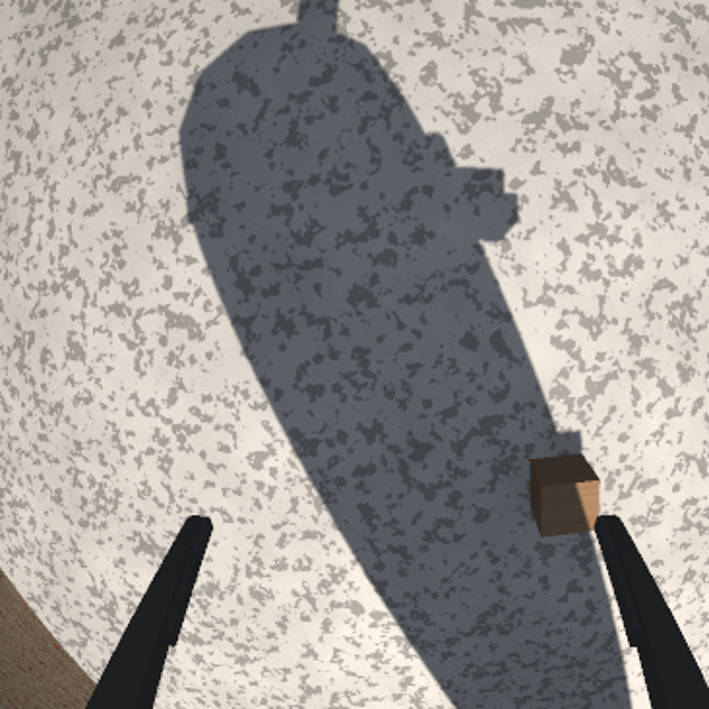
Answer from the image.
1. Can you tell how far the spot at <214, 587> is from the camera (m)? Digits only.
0.293
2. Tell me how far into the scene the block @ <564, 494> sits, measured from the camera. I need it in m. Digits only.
0.214
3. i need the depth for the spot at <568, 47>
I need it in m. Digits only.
0.203
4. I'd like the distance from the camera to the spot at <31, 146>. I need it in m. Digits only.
0.253
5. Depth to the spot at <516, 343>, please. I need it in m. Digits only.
0.236
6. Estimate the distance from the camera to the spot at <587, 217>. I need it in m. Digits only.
0.219
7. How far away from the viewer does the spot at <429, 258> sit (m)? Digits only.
0.235
